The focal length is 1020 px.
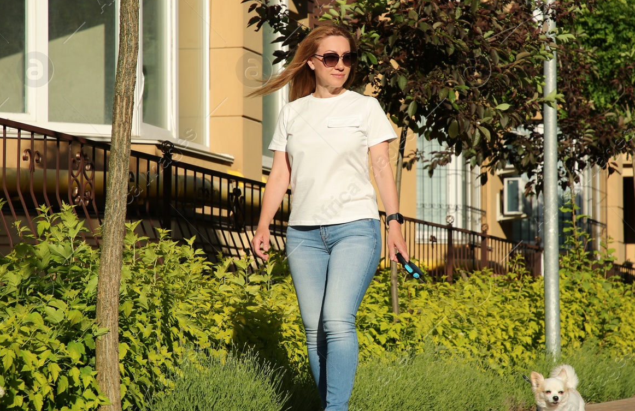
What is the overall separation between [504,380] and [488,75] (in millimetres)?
2716

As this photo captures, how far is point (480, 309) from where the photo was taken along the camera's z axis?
1006cm

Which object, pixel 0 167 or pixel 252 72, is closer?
pixel 0 167

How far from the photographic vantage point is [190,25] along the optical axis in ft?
39.8

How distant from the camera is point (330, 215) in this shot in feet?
17.4

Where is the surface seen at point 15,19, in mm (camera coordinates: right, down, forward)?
(-2894, -1781, 9825)

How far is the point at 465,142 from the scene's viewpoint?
9109mm

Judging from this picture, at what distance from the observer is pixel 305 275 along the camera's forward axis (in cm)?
542

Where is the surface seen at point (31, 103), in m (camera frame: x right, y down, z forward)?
(-2.72, -0.97, 9.78)

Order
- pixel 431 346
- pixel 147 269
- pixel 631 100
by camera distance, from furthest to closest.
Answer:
1. pixel 631 100
2. pixel 431 346
3. pixel 147 269

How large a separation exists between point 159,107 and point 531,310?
4.73 metres

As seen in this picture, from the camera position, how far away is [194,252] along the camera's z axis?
7.47 m

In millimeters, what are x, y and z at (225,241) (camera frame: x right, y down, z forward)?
(-968, 379, 10763)

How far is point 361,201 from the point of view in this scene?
17.5ft

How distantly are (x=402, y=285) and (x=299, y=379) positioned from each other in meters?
4.11

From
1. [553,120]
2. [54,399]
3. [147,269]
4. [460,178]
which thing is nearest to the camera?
[54,399]

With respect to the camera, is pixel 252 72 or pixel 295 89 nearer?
pixel 295 89

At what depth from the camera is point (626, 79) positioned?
1484 cm

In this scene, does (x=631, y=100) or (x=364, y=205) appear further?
(x=631, y=100)

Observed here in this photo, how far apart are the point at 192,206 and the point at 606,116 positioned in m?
5.84

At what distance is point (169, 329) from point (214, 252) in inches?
101

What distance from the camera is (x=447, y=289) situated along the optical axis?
1095cm

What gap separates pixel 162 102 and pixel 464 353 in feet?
15.0
